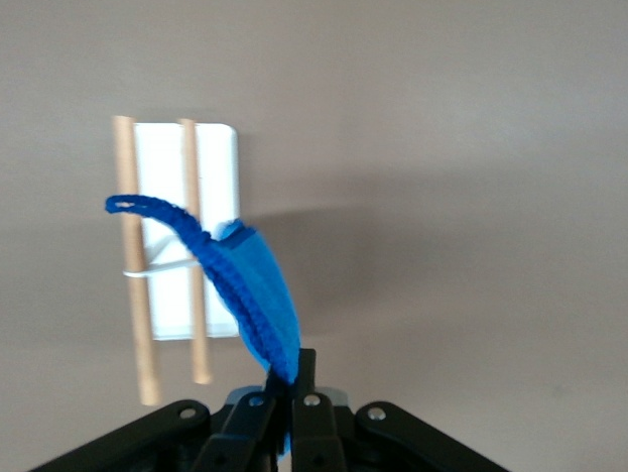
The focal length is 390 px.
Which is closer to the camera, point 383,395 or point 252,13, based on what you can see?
point 252,13

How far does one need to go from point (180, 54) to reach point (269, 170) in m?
0.15

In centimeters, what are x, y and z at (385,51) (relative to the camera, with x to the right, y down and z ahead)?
(7.8, -20.1, 42.6)

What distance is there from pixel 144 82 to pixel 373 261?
12.48 inches

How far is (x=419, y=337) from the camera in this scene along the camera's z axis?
1.644 feet

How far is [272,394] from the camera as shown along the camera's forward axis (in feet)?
0.40

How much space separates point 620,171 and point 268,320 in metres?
0.56

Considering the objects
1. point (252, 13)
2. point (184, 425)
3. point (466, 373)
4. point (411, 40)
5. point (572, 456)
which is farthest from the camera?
point (572, 456)

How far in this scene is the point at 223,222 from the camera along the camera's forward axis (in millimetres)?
430

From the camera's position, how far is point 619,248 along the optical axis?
0.52 meters

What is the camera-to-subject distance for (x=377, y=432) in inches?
4.04

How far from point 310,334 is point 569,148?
1.289ft

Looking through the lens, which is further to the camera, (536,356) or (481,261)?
(536,356)

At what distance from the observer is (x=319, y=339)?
483 millimetres

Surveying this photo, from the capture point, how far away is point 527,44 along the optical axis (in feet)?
1.46

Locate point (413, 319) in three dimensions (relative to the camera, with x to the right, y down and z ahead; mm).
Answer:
(127, 106, 495)

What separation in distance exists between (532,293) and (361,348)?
0.24 metres

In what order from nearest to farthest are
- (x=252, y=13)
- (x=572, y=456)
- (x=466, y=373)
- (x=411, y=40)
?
(x=252, y=13), (x=411, y=40), (x=466, y=373), (x=572, y=456)

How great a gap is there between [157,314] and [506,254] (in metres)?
0.43

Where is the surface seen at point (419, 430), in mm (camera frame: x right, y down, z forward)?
(28, 52, 102)

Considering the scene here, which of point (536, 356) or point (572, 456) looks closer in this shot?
point (536, 356)

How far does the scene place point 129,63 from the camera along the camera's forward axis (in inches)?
15.51

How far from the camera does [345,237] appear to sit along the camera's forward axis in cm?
46.1
